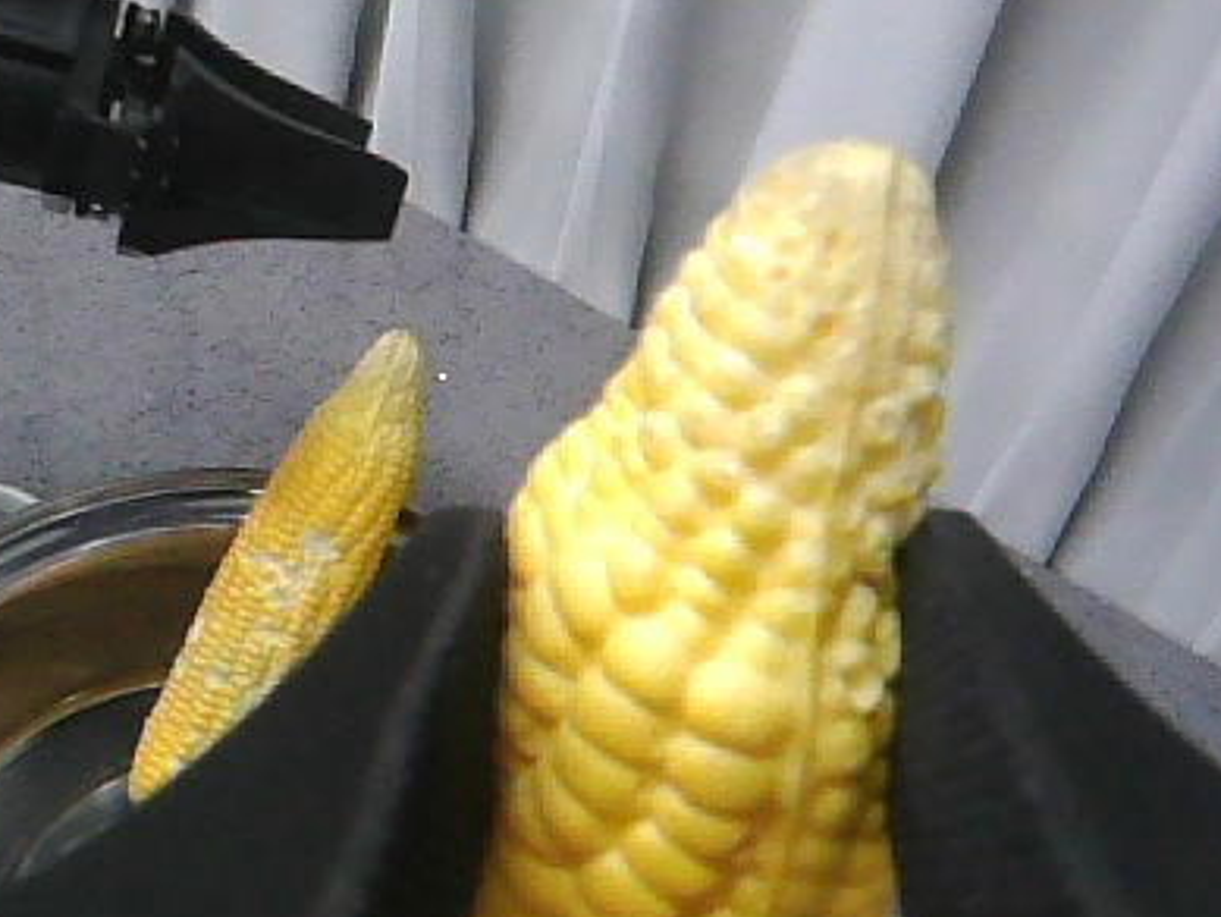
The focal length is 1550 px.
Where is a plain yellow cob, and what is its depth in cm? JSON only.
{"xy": [654, 679], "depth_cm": 8.9}
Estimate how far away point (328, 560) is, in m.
0.503
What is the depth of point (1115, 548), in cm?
77.6
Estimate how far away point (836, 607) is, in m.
0.101
